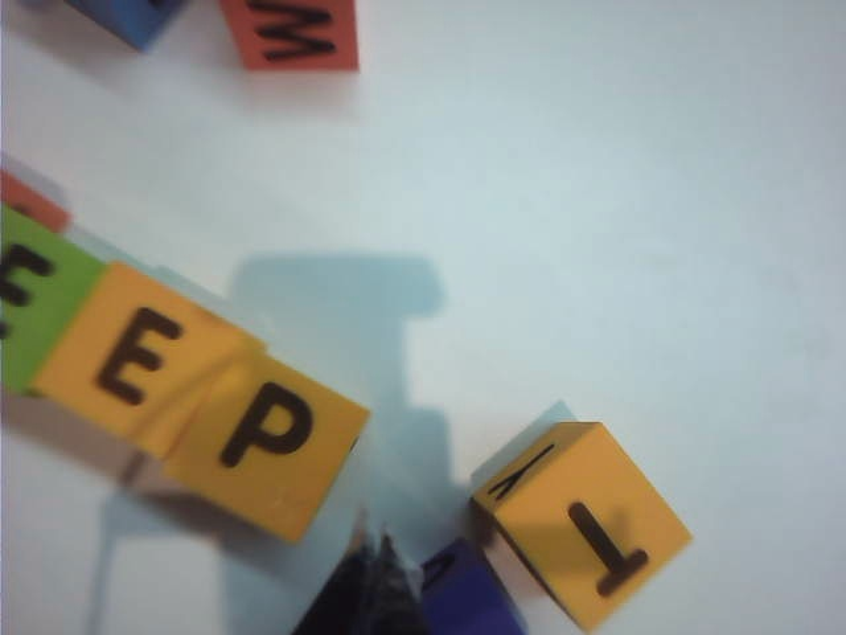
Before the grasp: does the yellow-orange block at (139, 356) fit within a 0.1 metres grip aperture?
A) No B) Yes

B) Yes

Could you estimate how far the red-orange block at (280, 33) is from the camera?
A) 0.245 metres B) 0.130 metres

A) 0.245 metres

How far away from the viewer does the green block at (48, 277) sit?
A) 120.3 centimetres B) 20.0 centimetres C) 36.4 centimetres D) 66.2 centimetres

B) 20.0 centimetres

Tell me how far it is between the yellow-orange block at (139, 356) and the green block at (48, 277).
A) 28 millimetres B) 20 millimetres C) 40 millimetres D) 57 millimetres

C) 40 millimetres

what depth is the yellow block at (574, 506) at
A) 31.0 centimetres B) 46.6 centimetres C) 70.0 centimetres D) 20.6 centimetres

D) 20.6 centimetres

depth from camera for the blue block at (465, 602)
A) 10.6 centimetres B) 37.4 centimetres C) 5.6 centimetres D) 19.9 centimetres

D) 19.9 centimetres

